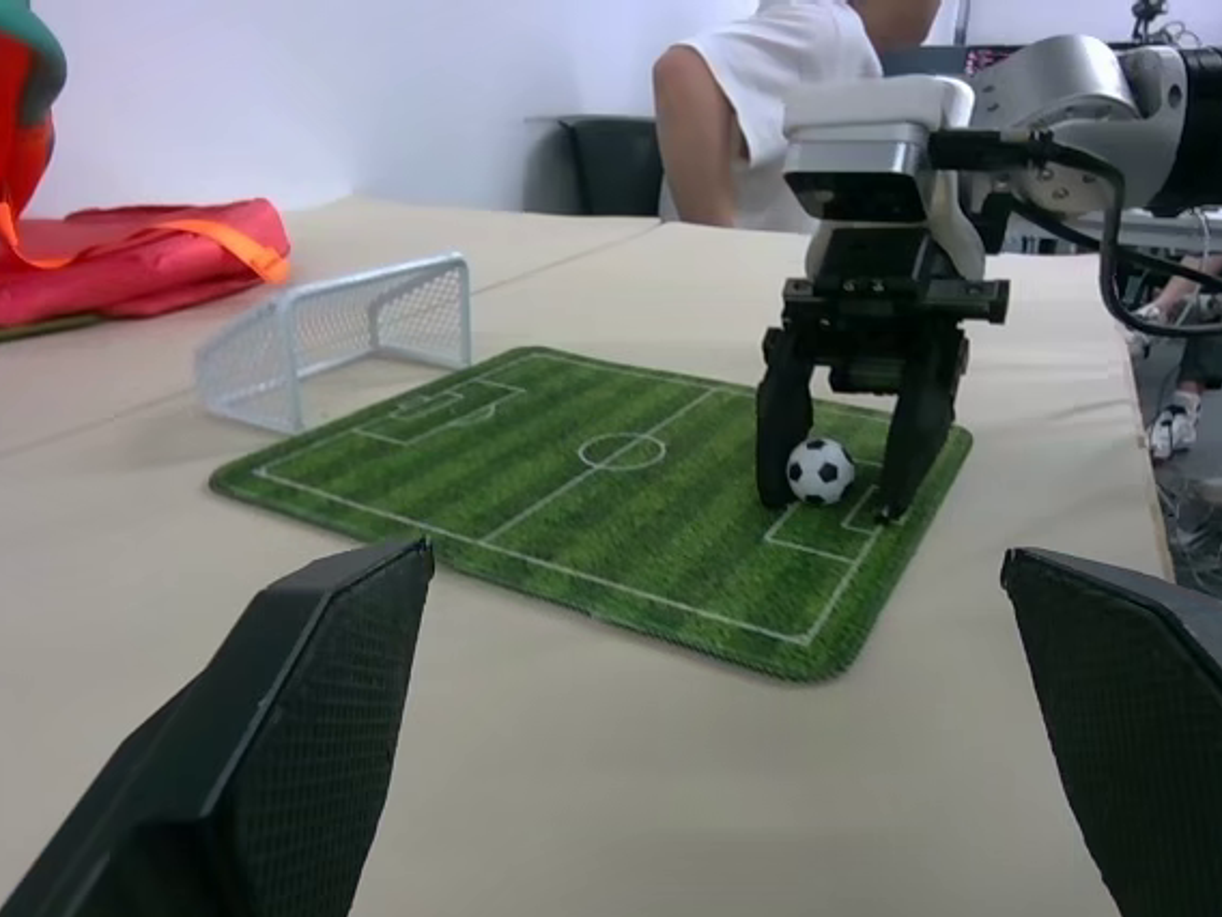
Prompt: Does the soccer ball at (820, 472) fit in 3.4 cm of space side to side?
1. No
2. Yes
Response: 2

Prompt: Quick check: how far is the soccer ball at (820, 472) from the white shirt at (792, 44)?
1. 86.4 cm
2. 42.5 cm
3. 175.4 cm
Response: 1

